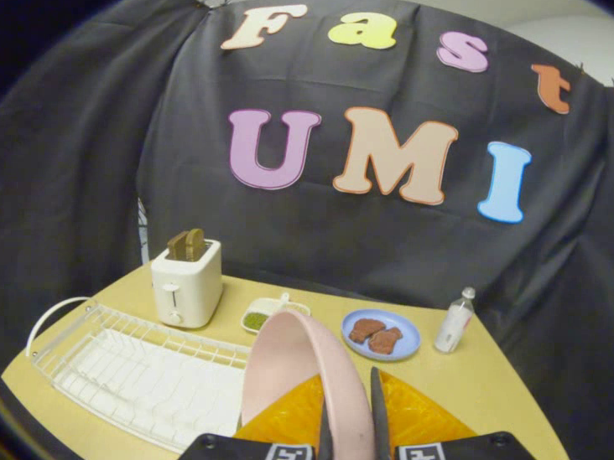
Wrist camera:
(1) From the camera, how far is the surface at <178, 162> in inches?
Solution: 36.1 in.
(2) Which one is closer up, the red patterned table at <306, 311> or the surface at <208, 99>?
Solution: The camera can't see the red patterned table from here.
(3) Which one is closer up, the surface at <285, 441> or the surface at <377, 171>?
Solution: The surface at <285, 441>.
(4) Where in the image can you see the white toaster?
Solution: <186, 285>
